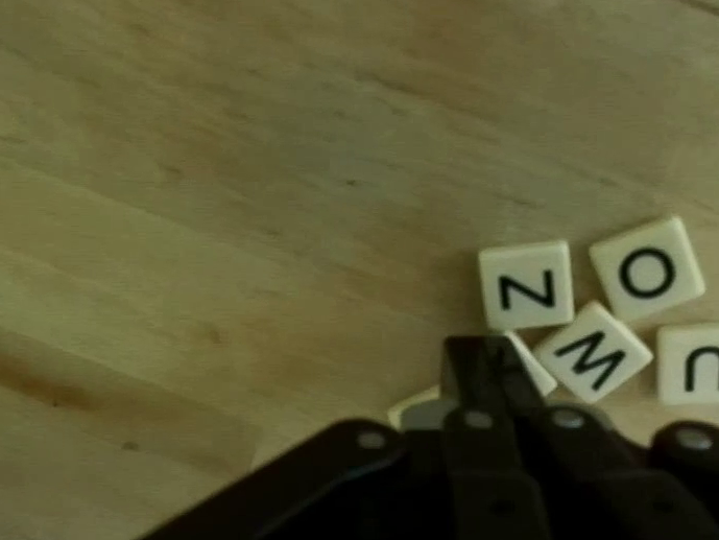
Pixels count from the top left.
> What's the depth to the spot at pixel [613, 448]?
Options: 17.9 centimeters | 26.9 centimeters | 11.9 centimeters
11.9 centimeters
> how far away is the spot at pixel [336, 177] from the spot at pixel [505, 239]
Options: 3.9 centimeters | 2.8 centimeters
3.9 centimeters
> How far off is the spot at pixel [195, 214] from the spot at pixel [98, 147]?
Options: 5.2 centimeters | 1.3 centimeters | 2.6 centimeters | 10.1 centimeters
2.6 centimeters
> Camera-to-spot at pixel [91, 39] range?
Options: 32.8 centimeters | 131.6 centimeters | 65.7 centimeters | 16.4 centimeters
16.4 centimeters
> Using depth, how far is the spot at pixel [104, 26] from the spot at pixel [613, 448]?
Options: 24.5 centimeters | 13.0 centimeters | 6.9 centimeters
13.0 centimeters
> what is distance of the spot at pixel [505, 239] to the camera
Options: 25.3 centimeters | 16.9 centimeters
16.9 centimeters
